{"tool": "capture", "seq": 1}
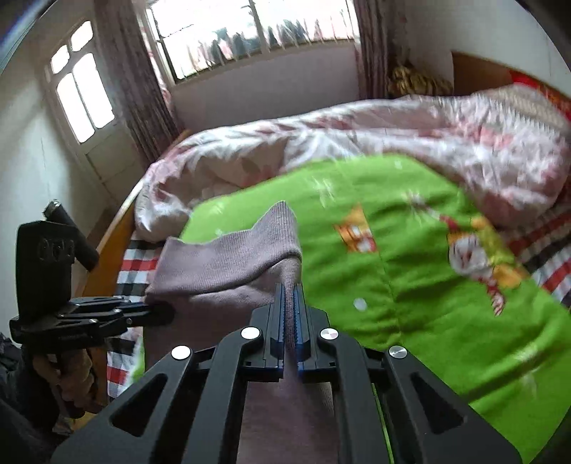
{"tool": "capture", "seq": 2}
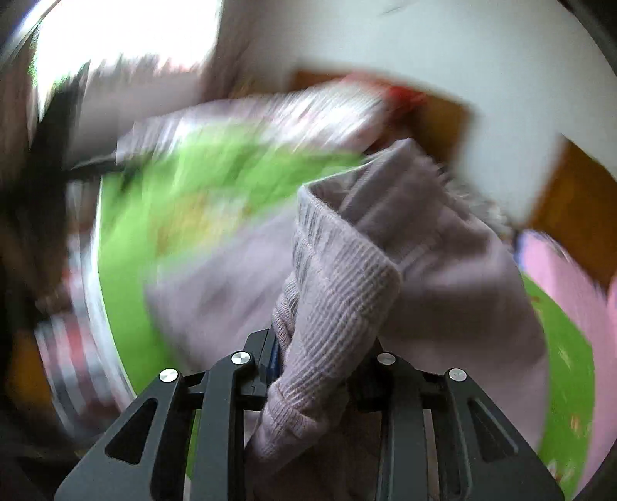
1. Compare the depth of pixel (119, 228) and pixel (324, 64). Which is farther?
Pixel (324, 64).
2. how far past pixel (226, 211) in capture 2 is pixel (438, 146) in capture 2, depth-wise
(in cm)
About 92.2 cm.
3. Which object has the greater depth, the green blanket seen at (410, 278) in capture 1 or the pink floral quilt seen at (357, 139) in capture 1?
The pink floral quilt.
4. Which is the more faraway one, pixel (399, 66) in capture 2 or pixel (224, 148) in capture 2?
Pixel (399, 66) in capture 2.
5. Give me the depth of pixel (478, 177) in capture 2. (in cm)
About 114.9 cm.
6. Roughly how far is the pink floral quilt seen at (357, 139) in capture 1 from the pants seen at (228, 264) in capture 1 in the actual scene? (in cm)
About 48.2 cm.
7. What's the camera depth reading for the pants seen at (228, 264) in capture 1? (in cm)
About 14.8 cm.
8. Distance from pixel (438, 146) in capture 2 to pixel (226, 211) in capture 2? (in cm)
About 144.6 cm.
